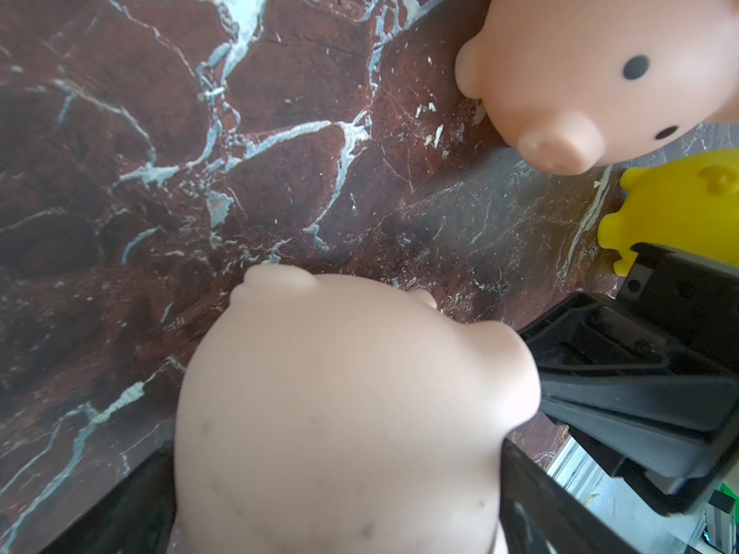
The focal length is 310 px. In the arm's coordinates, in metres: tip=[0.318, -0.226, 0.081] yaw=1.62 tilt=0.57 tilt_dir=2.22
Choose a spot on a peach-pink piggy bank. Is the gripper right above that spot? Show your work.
Peach-pink piggy bank: at (595, 79)
Going straight down, the gripper lands at: (272, 366)
Gap right in the image ≈ 0.107 m
Gap up in the image ≈ 0.115 m
Image right, in the arm's axes = (cos(yaw), sin(yaw)) = (cos(1.62), sin(1.62)) = (-0.049, 0.999)
Image up, in the arm's axes = (-sin(yaw), cos(yaw)) = (-0.999, -0.049)
Move = gap right * image right + gap up * image up = 0.107 * (-0.049, 0.999) + 0.115 * (-0.999, -0.049) = (-0.120, 0.101) m
Target = tip + move = (0.318, -0.226) + (-0.120, 0.101) = (0.198, -0.125) m
Length of the move = sqrt((-0.120)^2 + 0.101^2) = 0.157 m
Lined up (within 0.02 m)? 0.157 >= 0.02, so no
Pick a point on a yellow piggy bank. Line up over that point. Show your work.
Yellow piggy bank: at (681, 214)
Going straight down, the gripper lands at: (272, 366)
Gap right in the image ≈ 0.290 m
Gap up in the image ≈ 0.070 m
Image right, in the arm's axes = (cos(yaw), sin(yaw)) = (cos(1.62), sin(1.62)) = (-0.049, 0.999)
Image up, in the arm's axes = (-sin(yaw), cos(yaw)) = (-0.999, -0.049)
Move = gap right * image right + gap up * image up = 0.290 * (-0.049, 0.999) + 0.070 * (-0.999, -0.049) = (-0.084, 0.286) m
Target = tip + move = (0.318, -0.226) + (-0.084, 0.286) = (0.234, 0.060) m
Length of the move = sqrt((-0.084)^2 + 0.286^2) = 0.298 m
Lined up before moving (within 0.02 m)? 0.298 >= 0.02, so no
